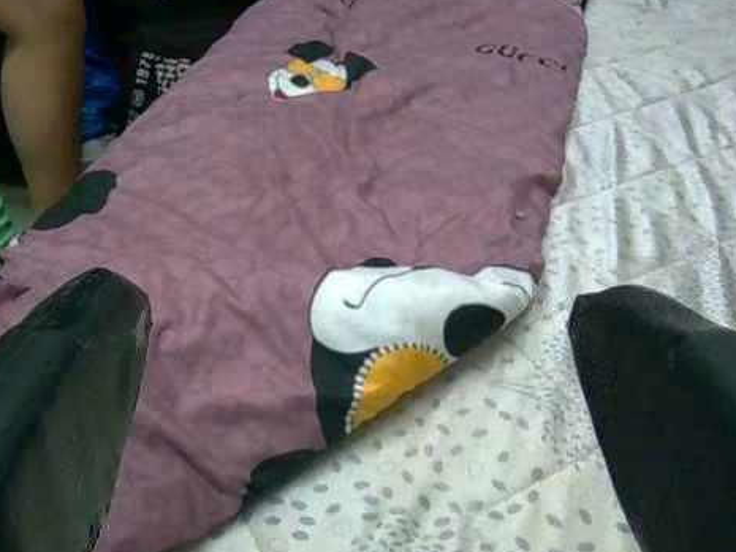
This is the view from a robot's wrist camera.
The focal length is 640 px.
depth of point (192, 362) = 33.0 cm
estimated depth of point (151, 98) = 110.4 cm
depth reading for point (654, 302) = 9.1 cm
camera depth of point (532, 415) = 39.4 cm
